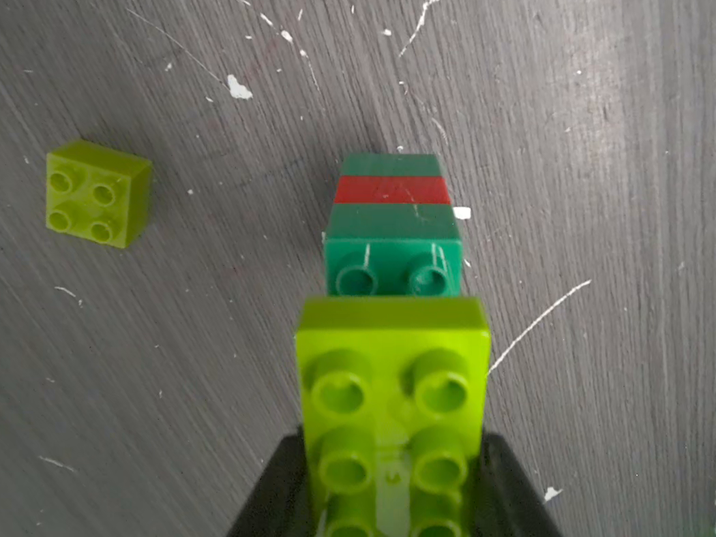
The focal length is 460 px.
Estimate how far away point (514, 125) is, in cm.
18.8
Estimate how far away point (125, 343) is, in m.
0.230
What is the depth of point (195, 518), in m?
0.281
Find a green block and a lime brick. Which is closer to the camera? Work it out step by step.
Green block: pixel (96, 190), depth ≈ 17.8 cm
Lime brick: pixel (392, 354), depth ≈ 6.6 cm
Compare the depths: 6.6 < 17.8
Answer: lime brick
